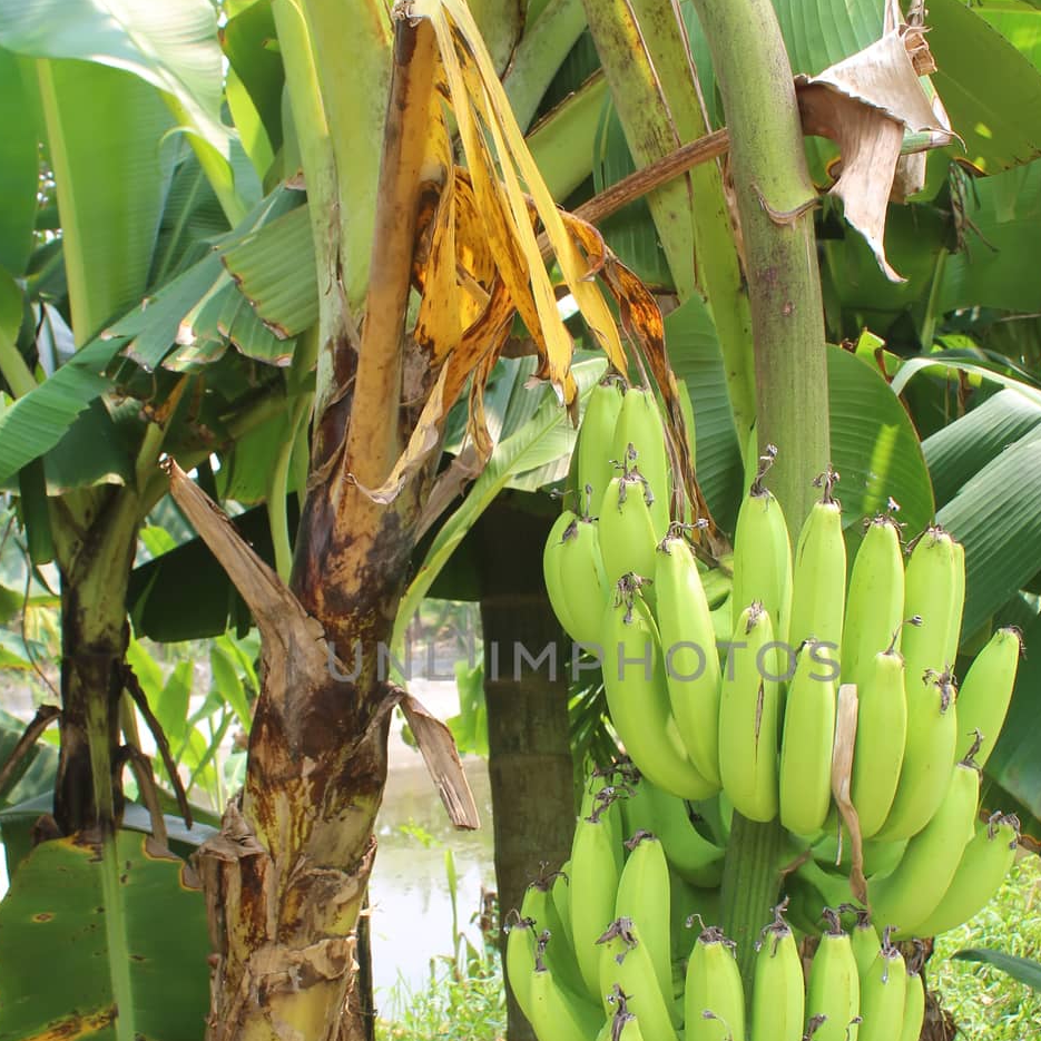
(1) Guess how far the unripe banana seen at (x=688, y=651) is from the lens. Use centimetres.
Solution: It's about 87.9 cm away.
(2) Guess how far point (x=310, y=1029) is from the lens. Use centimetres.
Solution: It's about 111.3 cm away.
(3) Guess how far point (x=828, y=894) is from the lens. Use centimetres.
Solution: It's about 95.7 cm away.
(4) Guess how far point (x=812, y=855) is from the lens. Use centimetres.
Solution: It's about 94.6 cm away.
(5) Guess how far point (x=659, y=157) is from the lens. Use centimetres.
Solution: It's about 95.3 cm away.
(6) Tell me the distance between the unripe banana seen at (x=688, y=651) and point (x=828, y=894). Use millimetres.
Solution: Close to 186 mm.
